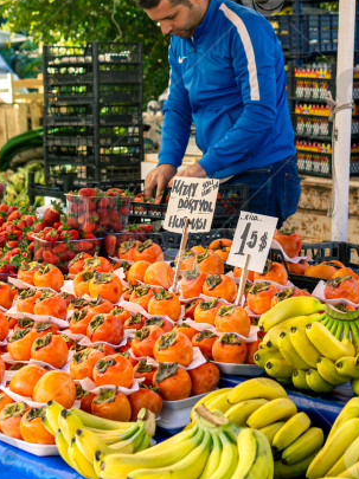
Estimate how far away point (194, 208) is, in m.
2.910
